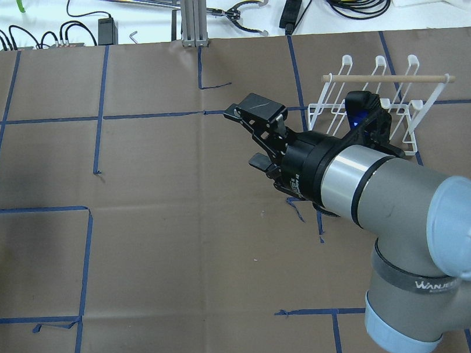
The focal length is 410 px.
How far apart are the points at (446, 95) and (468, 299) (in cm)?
75.5
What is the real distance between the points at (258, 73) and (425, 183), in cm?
75.4
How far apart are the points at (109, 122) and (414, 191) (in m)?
0.78
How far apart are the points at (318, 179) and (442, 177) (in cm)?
11.3
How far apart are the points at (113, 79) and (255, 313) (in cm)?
67.6
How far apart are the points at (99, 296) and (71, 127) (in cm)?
42.7
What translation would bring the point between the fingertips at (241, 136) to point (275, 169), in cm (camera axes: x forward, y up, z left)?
-5.9, -5.2, -3.5
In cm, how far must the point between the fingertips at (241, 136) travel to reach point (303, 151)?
14.3
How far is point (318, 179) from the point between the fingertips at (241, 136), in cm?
17.0
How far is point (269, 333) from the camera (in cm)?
76.6
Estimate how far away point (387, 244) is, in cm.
37.0
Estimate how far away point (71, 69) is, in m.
1.06
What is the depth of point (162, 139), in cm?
95.7
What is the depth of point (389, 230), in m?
0.36
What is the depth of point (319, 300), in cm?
78.6
